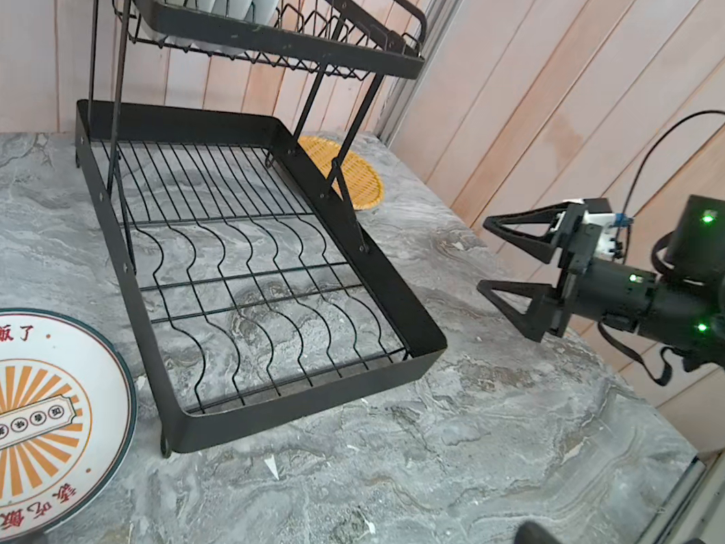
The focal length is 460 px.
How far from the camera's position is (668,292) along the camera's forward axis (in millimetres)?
469

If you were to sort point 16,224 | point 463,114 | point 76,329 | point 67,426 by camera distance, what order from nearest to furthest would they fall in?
point 67,426
point 76,329
point 16,224
point 463,114

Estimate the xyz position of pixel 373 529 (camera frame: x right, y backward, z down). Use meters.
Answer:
(0.006, -0.384, 0.201)

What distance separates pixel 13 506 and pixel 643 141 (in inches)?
32.99

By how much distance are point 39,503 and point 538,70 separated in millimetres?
854

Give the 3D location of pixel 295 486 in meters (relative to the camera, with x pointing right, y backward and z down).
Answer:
(-0.058, -0.375, 0.168)

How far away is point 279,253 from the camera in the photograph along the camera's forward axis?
0.569m

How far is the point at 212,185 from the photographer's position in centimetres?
59.8

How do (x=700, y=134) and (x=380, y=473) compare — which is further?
(x=700, y=134)

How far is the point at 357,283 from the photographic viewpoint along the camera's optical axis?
0.591m

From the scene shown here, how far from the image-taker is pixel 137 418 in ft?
1.146

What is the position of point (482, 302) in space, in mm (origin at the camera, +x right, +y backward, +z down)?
(162, -696, 43)

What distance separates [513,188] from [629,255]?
0.658 ft

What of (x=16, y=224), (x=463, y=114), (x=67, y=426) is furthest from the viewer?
(x=463, y=114)

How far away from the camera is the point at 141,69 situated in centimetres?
59.9

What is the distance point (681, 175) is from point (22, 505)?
2.727 feet

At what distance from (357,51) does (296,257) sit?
0.817 feet

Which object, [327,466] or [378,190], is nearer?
[327,466]

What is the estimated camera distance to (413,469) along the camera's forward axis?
44.3 cm

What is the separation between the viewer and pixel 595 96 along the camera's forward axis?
0.769m

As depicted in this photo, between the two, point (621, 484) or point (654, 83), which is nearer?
point (621, 484)

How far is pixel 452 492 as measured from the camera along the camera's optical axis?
44.6 cm

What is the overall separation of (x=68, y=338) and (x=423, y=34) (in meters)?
0.416
